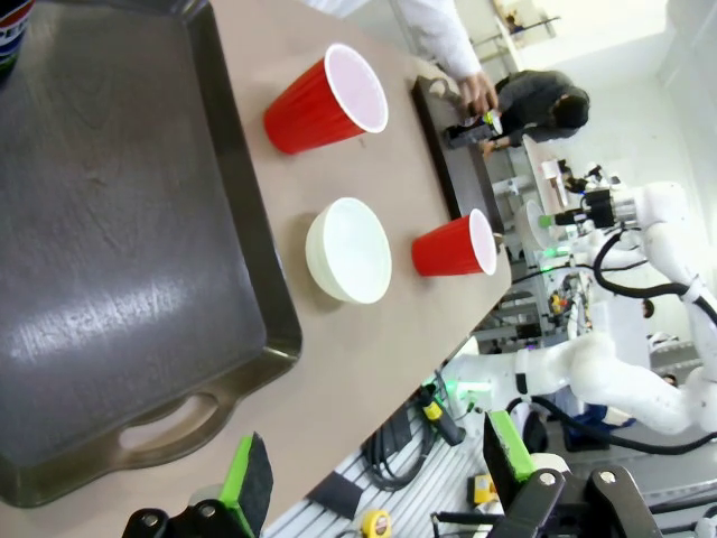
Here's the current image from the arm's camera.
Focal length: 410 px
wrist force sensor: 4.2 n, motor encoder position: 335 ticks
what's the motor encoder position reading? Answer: 335 ticks
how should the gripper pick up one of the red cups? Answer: gently, so it doesn't get crushed
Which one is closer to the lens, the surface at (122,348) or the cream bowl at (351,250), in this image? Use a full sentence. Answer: For the surface at (122,348) versus the cream bowl at (351,250), closer to the camera is the surface at (122,348).
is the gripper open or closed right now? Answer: it's open
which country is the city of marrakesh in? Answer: morocco
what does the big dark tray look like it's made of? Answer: it looks like dark plastic with a worn surface.
